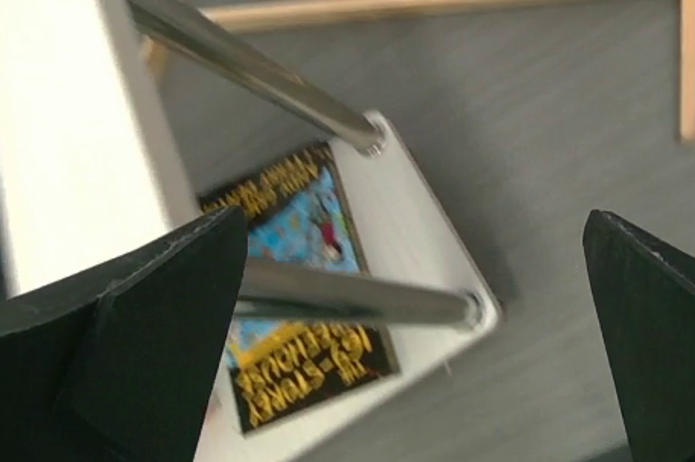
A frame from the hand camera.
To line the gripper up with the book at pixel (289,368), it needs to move 9.5 centimetres to the left.
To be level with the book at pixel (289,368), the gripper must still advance 7.3 centimetres.
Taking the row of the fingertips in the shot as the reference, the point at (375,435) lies below it.
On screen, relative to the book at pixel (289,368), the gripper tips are higher.
